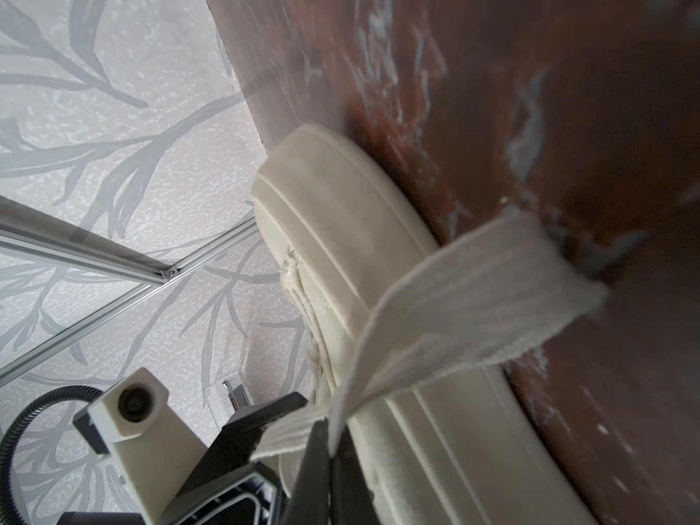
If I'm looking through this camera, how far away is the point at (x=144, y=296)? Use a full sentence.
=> The point at (x=144, y=296) has a depth from the camera of 76.5 cm.
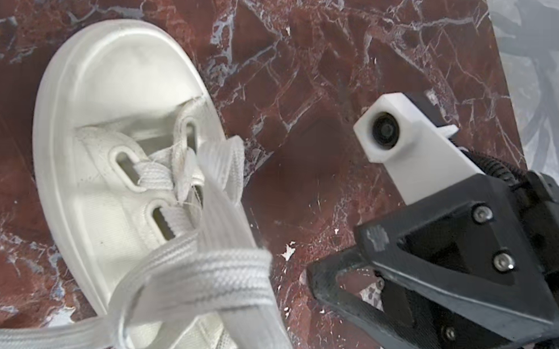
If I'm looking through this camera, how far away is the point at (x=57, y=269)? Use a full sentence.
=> The point at (x=57, y=269) has a depth from the camera of 20.2 cm.
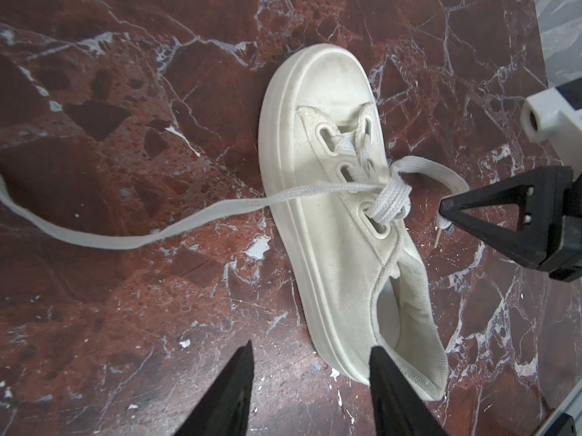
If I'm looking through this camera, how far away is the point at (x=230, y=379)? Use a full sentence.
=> The point at (x=230, y=379) has a depth from the camera of 7.8 cm.
